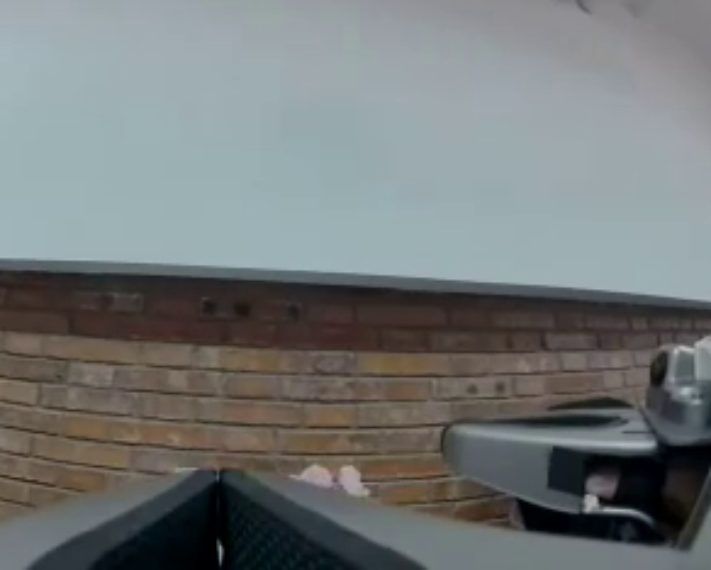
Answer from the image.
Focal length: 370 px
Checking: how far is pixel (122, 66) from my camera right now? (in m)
About 0.697 metres from the camera.

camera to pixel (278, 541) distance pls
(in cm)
Its depth is about 7.7 centimetres.

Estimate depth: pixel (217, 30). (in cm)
About 81.1 centimetres.

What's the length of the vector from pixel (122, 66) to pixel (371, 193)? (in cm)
Around 67.7 centimetres.

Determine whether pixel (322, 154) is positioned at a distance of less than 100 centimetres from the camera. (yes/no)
yes

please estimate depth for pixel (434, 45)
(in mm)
It's roughly 1016 millimetres from the lens.

